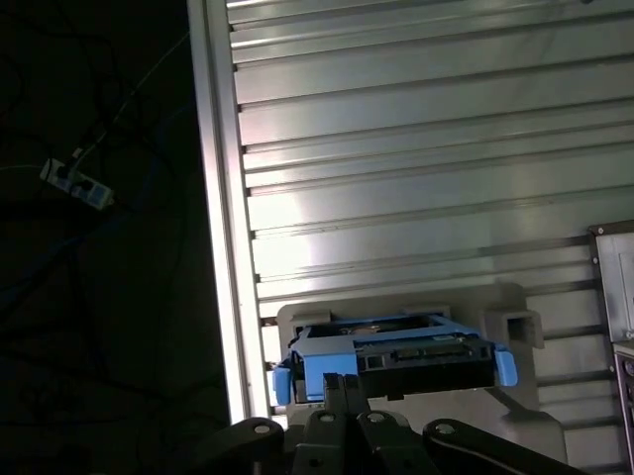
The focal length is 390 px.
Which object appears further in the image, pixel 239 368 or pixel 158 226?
pixel 158 226

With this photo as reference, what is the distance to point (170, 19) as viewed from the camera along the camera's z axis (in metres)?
1.236

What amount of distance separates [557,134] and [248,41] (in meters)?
0.297

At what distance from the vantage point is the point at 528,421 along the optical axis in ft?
0.667

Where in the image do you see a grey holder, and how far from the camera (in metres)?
[515, 328], 0.325 metres

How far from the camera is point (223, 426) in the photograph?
1.168 meters

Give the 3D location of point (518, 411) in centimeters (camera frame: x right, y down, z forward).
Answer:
(11.3, 9.4, 21.7)

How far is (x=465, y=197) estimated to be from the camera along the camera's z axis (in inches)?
13.82

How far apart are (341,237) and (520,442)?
20.5 cm

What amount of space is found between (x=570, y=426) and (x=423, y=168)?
259 mm

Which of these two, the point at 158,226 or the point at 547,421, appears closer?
the point at 547,421

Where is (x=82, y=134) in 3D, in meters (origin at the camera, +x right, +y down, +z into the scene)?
(-0.737, -0.342, 1.220)

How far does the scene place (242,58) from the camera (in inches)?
14.35

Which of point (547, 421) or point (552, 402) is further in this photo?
point (552, 402)

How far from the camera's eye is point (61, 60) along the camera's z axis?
1.232m

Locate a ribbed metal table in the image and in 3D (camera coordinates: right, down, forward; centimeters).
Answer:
(396, 148), at (7.2, -8.5, 35.6)

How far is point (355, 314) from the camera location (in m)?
0.345

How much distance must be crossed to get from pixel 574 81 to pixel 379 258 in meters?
0.240

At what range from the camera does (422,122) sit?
35.6 centimetres
